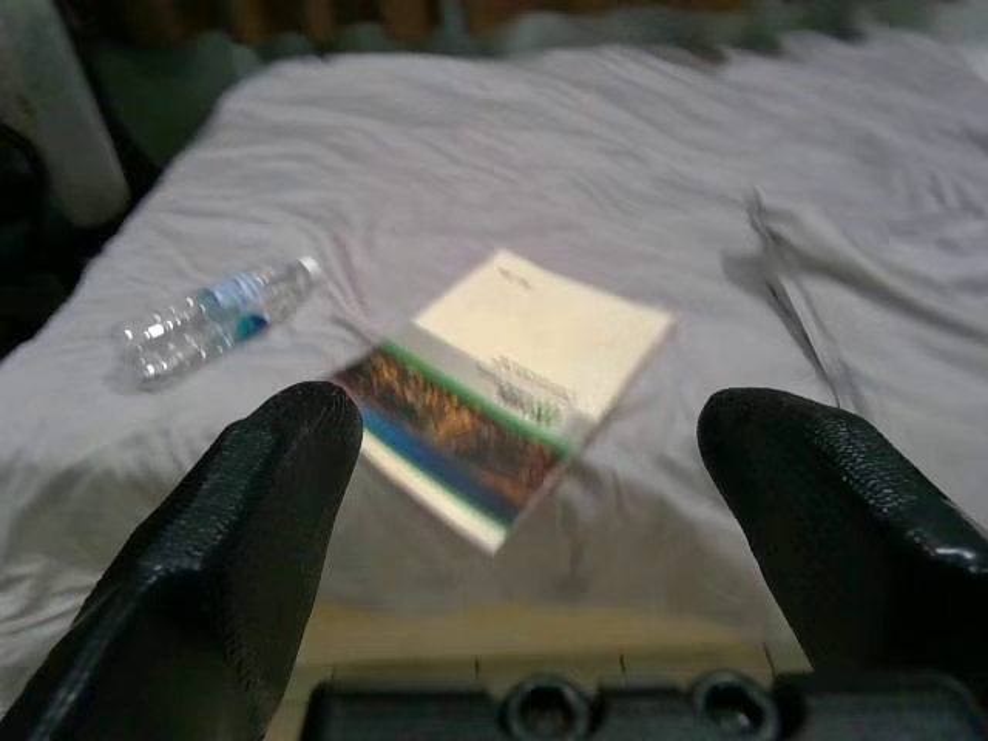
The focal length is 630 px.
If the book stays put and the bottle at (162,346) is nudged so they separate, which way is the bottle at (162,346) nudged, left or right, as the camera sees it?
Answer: Left
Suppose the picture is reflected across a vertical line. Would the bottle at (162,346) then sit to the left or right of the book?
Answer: Right
